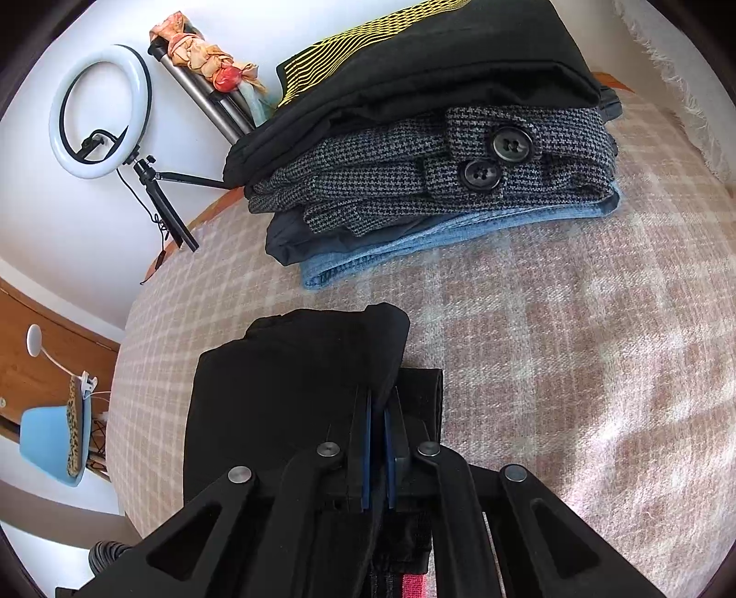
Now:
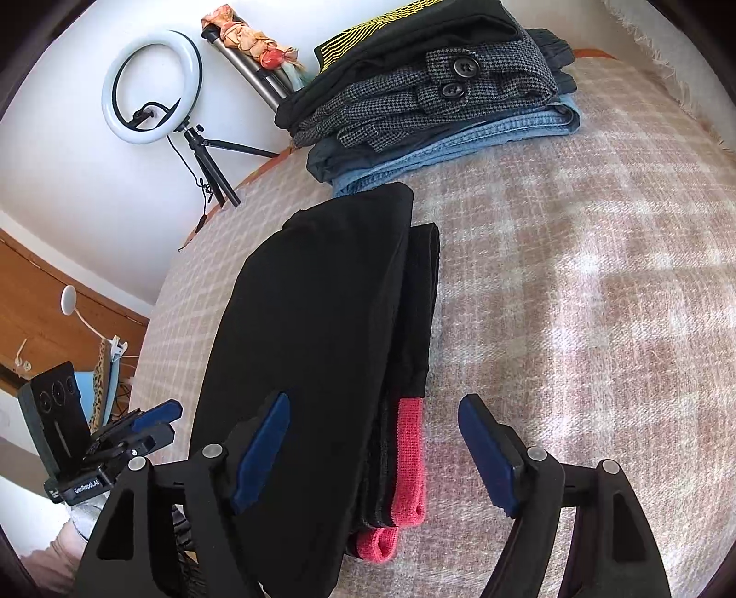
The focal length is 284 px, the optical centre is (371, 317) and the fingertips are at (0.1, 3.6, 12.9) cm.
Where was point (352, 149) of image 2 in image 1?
[325, 233]
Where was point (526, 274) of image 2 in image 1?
[543, 445]
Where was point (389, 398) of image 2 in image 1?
[392, 572]
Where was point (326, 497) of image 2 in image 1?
out of view
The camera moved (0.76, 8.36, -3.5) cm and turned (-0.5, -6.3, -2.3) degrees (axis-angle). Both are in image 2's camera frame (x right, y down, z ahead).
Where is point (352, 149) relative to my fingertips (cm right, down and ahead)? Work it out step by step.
In image 1: (325, 233)
Lens distortion: too large to triangulate
Depth by eye: about 20.4 cm
Right of the camera: about -1.5 cm
Down from the camera: about -13.8 cm
Offset = (right, down, depth) - fingertips = (-1.5, -13.8, 20.4) - (0.1, 3.6, 12.9) = (-1.6, -17.4, 7.5) cm
Between the fingers? no
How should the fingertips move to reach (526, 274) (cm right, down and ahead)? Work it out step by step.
In image 1: (543, 445)
Lens distortion: too large to triangulate
Depth by eye: about 13.2 cm
Right of the camera: about 8.2 cm
Down from the camera: about -2.2 cm
Offset = (right, down, depth) - fingertips = (8.2, -2.2, 13.2) - (0.1, 3.6, 12.9) = (8.1, -5.8, 0.3) cm
Between the fingers? no
